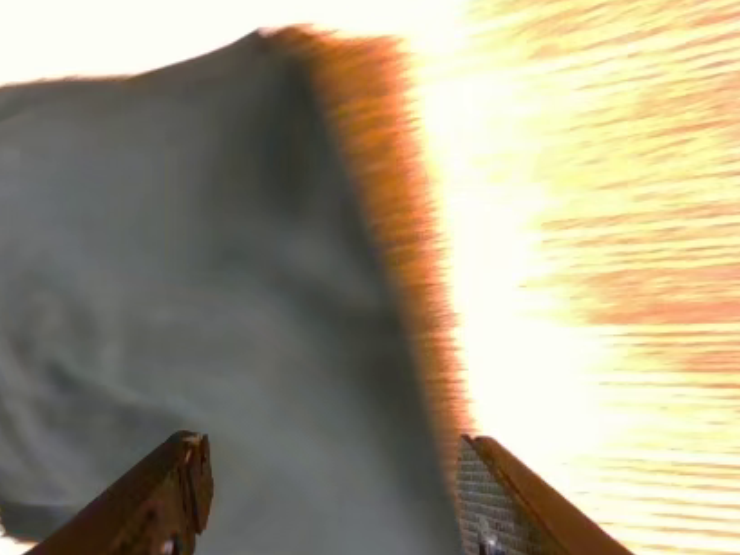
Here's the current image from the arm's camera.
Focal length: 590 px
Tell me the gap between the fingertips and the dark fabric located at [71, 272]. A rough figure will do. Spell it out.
One hundred forty-seven millimetres
